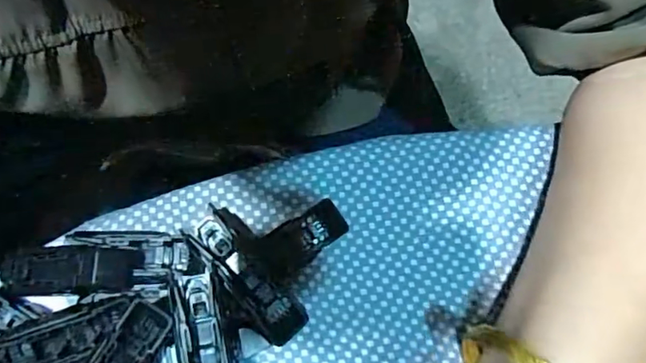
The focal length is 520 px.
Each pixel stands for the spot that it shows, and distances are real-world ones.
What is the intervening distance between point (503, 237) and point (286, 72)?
0.30 meters

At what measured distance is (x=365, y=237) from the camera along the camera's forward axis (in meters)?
0.26

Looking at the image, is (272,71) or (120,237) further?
(272,71)

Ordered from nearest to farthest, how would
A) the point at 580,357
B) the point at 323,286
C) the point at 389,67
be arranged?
1. the point at 580,357
2. the point at 323,286
3. the point at 389,67

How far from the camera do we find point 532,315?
0.657ft

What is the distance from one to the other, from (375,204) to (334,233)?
0.098ft

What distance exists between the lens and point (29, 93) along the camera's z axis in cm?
25.7

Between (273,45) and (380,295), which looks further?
(273,45)

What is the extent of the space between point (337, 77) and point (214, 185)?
274mm

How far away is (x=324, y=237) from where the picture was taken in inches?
9.77

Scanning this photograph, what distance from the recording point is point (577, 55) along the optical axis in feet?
0.81

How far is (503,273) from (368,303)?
6.7 cm

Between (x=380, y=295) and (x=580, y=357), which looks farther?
(x=380, y=295)

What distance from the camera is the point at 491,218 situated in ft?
0.88

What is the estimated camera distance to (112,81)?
0.938 feet

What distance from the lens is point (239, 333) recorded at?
234 millimetres

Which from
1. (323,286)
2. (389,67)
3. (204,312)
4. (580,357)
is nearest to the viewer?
(580,357)

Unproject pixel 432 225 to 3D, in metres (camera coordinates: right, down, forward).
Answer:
(0.053, 0.021, 0.266)

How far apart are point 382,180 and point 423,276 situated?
5.0 centimetres

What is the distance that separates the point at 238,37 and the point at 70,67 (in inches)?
9.72

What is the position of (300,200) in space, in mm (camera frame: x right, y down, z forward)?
(-12, 9, 262)

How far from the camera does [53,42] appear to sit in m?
0.24

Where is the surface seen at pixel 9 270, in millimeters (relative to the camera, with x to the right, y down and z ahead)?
(-148, 42, 239)
